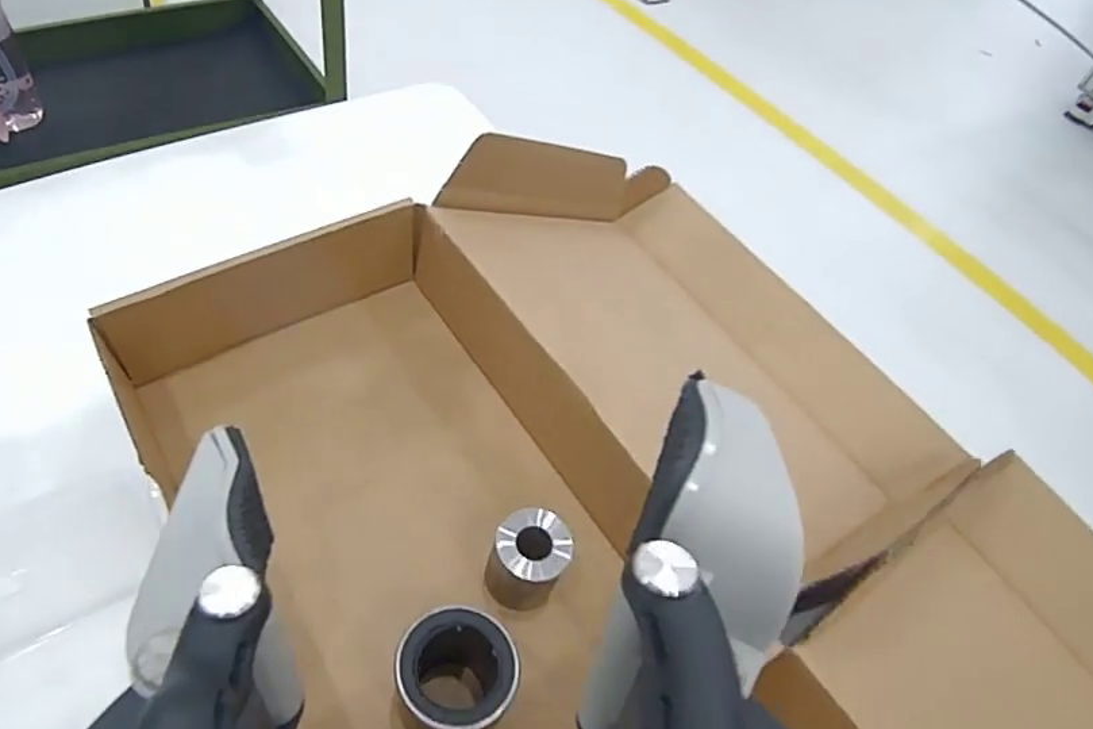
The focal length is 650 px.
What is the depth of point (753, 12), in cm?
216.3
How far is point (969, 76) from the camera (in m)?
2.064
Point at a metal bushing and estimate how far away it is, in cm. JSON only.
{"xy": [455, 666], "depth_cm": 29.7}
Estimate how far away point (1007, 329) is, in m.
1.389
